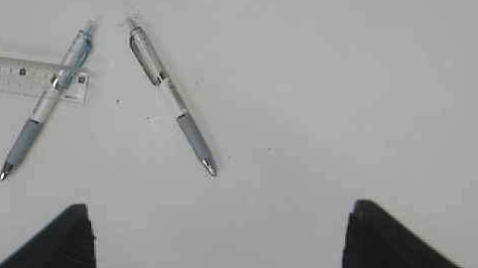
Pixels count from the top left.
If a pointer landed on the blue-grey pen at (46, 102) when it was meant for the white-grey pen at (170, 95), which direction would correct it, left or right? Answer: Right
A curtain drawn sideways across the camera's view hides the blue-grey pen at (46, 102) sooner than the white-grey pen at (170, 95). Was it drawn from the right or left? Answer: Left
